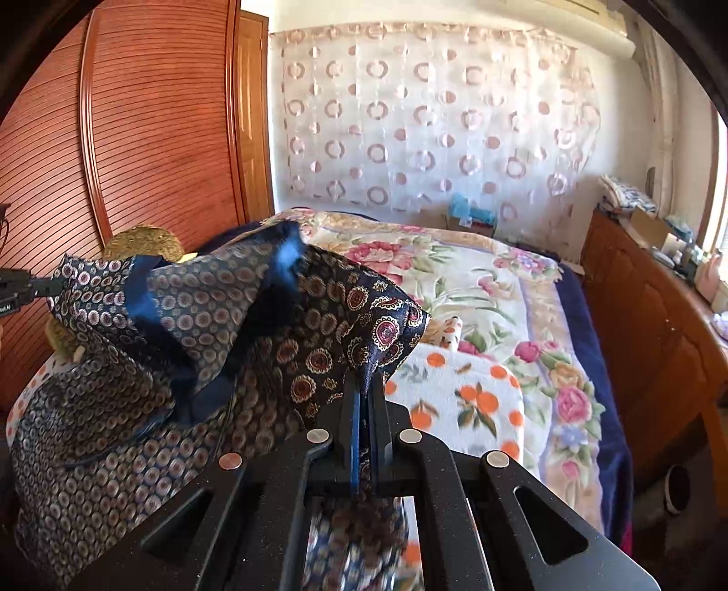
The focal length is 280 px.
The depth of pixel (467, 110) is 134.5 cm.
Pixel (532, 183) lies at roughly 143.0 cm from the camera.
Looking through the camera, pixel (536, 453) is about 43.5 cm away.
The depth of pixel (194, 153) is 85.0 cm.
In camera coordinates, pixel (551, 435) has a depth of 46.3 cm.
